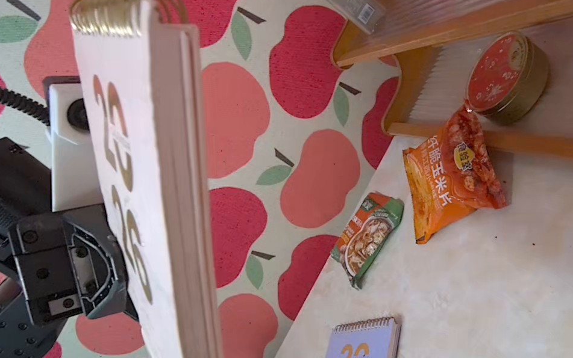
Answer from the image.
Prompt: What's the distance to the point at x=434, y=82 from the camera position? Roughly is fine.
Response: Roughly 67 cm.

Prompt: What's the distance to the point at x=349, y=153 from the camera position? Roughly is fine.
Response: Roughly 80 cm.

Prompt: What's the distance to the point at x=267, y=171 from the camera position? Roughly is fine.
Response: Roughly 78 cm.

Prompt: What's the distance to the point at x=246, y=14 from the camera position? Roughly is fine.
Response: Roughly 72 cm.

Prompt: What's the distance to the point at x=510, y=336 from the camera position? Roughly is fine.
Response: Roughly 33 cm.

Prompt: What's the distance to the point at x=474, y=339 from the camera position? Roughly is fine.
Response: Roughly 37 cm.

